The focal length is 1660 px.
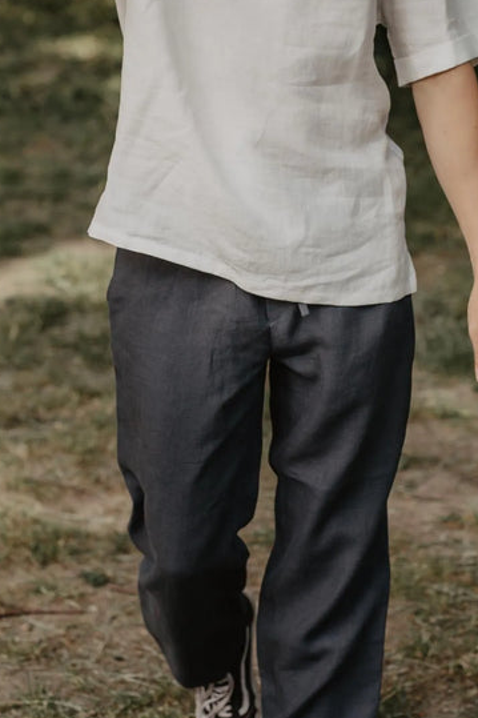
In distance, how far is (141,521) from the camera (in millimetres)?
2856

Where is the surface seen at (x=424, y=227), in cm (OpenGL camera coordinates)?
(74, 53, -661)

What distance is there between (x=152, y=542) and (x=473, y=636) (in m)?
1.21

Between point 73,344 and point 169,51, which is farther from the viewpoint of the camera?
point 73,344

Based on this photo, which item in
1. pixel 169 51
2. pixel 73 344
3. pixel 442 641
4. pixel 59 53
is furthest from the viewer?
pixel 59 53

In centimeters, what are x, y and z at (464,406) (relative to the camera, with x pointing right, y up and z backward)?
(68, -14, -501)

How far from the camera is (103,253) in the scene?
6.37m

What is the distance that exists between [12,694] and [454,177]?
1539 mm

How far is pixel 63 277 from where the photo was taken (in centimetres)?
613

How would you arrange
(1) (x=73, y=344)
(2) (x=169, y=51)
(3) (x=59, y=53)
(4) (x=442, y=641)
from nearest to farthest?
(2) (x=169, y=51), (4) (x=442, y=641), (1) (x=73, y=344), (3) (x=59, y=53)

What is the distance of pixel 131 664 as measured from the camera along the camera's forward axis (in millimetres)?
3614

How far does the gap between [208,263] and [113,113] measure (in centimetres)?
615

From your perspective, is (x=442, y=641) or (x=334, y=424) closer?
(x=334, y=424)

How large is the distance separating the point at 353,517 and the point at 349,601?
14cm

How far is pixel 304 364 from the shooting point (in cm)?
255

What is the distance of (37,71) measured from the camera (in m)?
9.43

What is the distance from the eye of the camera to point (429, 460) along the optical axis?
465cm

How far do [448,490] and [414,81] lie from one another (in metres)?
2.06

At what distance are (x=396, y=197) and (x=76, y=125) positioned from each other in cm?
589

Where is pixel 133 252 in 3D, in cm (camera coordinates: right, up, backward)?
(-17, 17, -262)

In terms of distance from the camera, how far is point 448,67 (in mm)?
2534

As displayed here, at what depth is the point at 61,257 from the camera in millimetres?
6331

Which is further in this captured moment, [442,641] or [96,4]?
[96,4]
